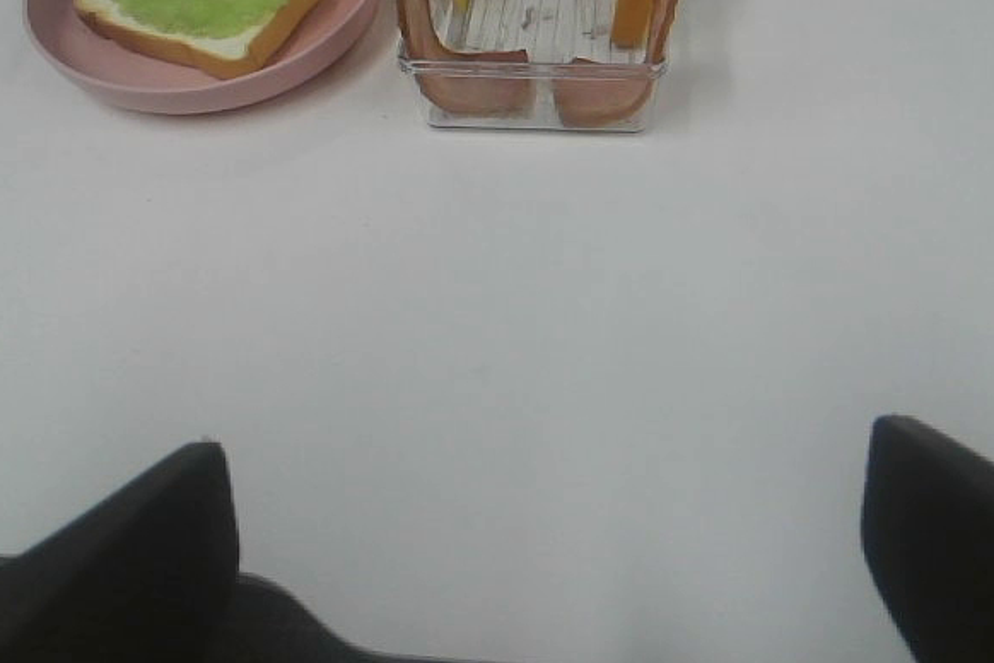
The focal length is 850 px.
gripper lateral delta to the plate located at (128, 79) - Left 0.215 meters
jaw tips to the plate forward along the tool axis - 0.379 meters
